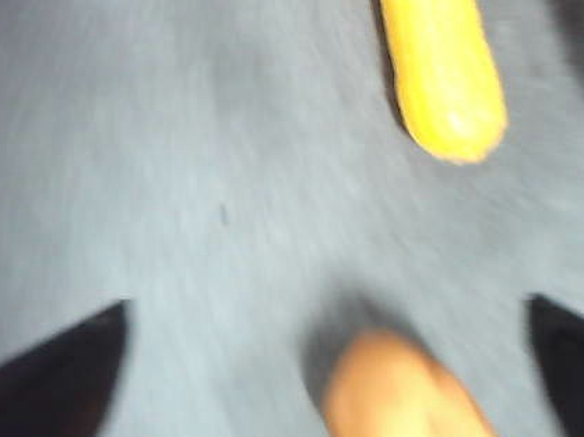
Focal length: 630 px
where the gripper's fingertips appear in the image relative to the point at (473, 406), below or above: above
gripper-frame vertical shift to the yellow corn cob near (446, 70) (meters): up: 0.022
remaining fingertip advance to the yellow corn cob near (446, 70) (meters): 0.169
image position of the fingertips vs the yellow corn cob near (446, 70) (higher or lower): lower
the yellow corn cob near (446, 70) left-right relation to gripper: right
